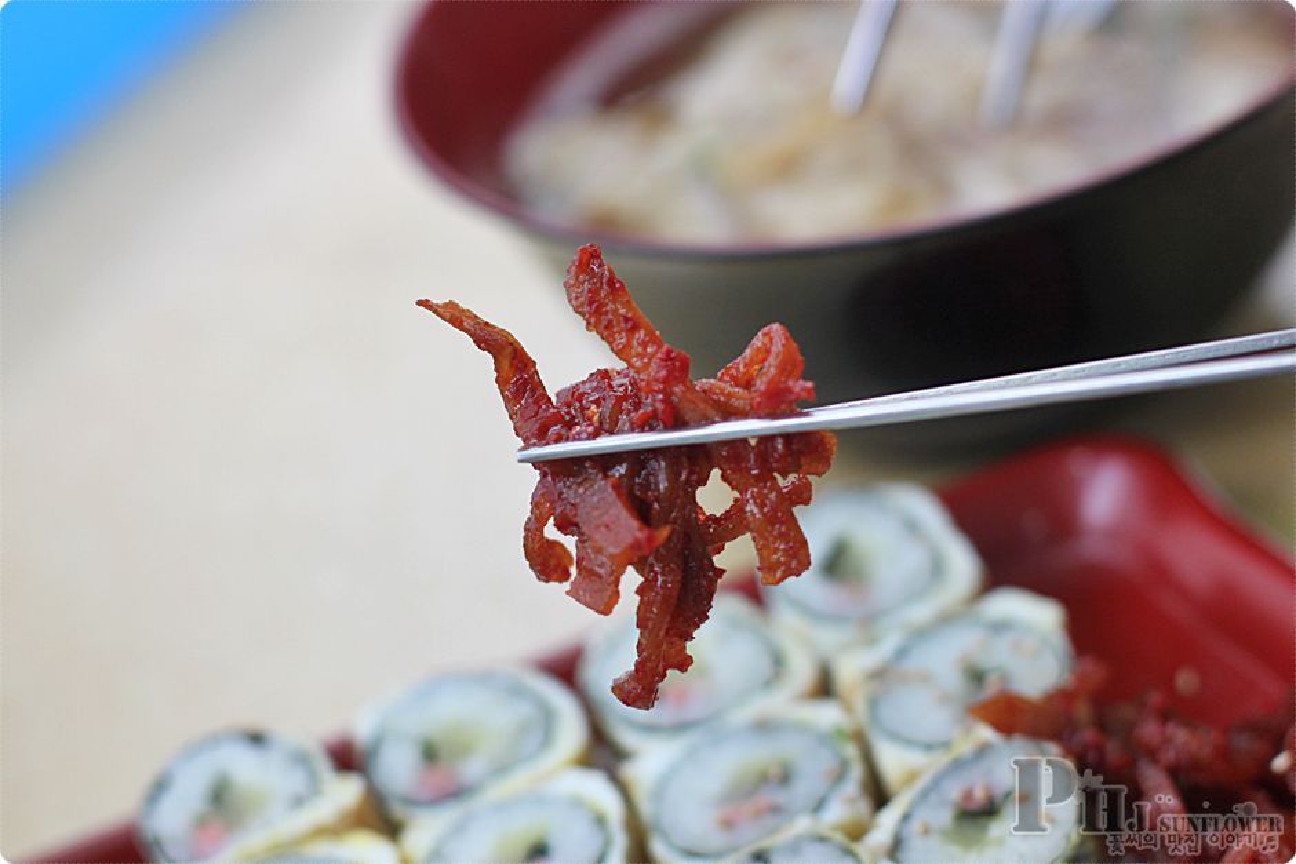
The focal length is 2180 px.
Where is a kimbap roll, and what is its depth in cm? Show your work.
Location: (709, 682)
Edges: (588, 702), (811, 649)
Apparent size = sqrt((811 - 588)^2 + (702 - 649)^2) = 229 px
Physical size ≈ 4.7 cm
Distance = focal length * physical size / apparent size = 2180 * 4.7 / 229 = 44.7 cm
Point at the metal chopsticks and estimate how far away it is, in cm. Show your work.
Location: (986, 394)
Edges: (517, 455), (1295, 356)
Apparent size = sqrt((1295 - 517)^2 + (455 - 356)^2) = 784 px
Physical size ≈ 11.1 cm
Distance = focal length * physical size / apparent size = 2180 * 11.1 / 784 = 30.9 cm
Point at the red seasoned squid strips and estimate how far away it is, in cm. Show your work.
Location: (655, 481)
Edges: (572, 262), (688, 663)
Apparent size = sqrt((688 - 572)^2 + (663 - 262)^2) = 417 px
Physical size ≈ 6.3 cm
Distance = focal length * physical size / apparent size = 2180 * 6.3 / 417 = 32.9 cm
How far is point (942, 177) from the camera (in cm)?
47.7
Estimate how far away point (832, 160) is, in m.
0.485
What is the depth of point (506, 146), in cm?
53.7
